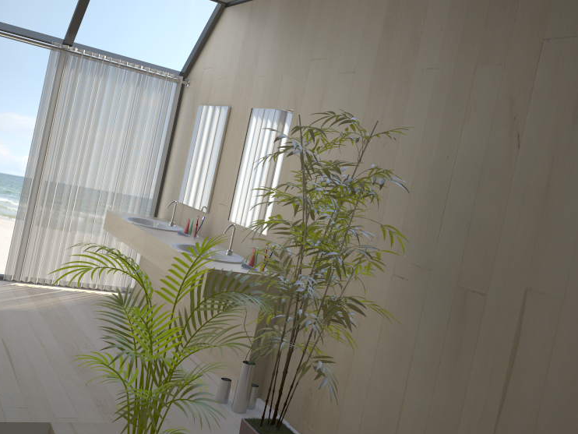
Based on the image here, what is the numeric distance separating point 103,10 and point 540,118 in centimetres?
1446

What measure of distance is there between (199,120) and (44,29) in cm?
1090

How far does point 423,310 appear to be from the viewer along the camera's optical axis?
322 centimetres

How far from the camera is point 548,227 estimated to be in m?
2.68

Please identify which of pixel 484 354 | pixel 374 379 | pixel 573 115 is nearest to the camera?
pixel 573 115

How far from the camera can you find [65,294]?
19.6ft

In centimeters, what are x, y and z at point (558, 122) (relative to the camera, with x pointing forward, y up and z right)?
(271, 37, 107)

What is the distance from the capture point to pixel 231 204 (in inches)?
205

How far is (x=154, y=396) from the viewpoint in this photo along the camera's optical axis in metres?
2.59

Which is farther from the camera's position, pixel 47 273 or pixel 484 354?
pixel 47 273

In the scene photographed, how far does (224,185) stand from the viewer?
5358 millimetres

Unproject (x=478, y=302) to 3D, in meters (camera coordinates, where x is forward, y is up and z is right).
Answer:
(2.94, -0.36, 0.80)

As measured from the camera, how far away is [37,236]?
19.7ft

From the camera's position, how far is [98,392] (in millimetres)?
3900

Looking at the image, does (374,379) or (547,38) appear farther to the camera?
(374,379)

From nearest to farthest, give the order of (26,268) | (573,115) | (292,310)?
(573,115)
(292,310)
(26,268)

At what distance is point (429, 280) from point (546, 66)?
3.54 feet

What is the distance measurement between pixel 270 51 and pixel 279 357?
2618mm

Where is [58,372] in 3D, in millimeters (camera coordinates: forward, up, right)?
(4082, -906, -1354)

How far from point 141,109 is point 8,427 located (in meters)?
3.59

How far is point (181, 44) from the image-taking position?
52.7ft

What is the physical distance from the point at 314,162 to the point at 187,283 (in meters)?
0.86
